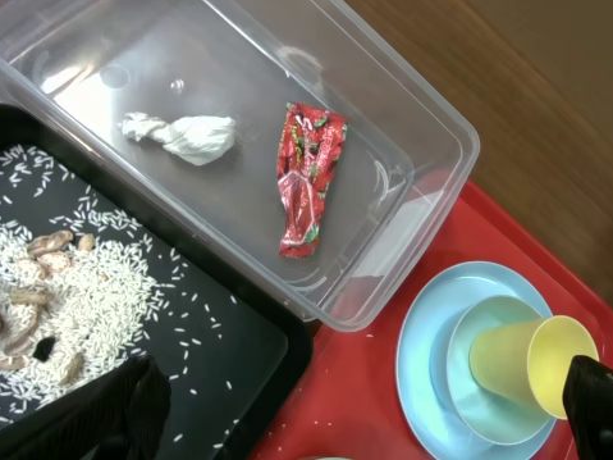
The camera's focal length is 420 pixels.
the red wrapper width (real) - 42mm
the red tray @ (342, 420) to the black tray @ (259, 356) dist - 85mm
